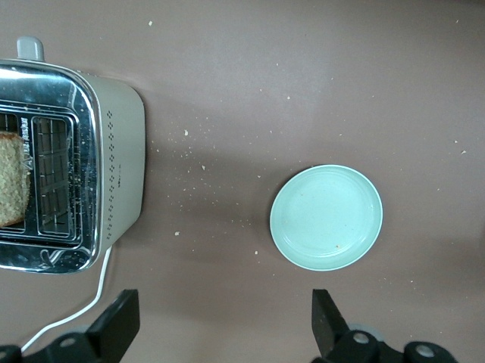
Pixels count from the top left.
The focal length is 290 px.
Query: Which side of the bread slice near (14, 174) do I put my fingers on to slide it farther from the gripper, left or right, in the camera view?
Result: right
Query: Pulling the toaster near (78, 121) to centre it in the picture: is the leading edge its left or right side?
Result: right
